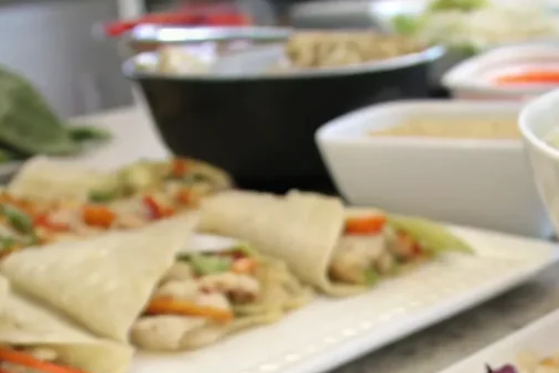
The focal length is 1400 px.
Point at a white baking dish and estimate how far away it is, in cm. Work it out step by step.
Position in the image: (434, 168)
Opposite edges: (316, 136), (538, 196)
Apparent size = sqrt((538 - 316)**2 + (196 - 136)**2) = 230 px
Actual size ~ 12.3 cm
Depth = focal length * actual size / apparent size = 1400 * 12.3 / 230 = 74.9 cm
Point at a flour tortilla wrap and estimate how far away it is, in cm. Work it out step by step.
Position in the image: (100, 274)
Opposite edges: (19, 289), (187, 237)
Apparent size = sqrt((187 - 19)**2 + (289 - 237)**2) = 176 px
Actual size ~ 8.0 cm
Depth = focal length * actual size / apparent size = 1400 * 8.0 / 176 = 63.6 cm
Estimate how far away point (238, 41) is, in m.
0.908
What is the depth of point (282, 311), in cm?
64.4
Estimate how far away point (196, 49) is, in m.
0.885
